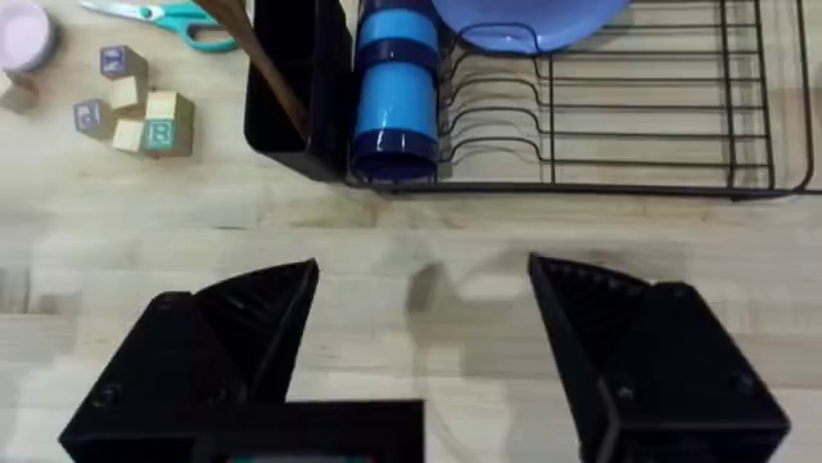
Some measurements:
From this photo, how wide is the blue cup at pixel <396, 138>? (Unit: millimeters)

Probably around 65 millimeters.

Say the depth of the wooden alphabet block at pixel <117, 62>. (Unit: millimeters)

Maybe 483 millimeters.

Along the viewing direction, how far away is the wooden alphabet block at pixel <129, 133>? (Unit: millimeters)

470 millimeters.

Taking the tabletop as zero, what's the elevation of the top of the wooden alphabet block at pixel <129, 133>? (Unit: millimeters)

Its top is 30 millimeters up.

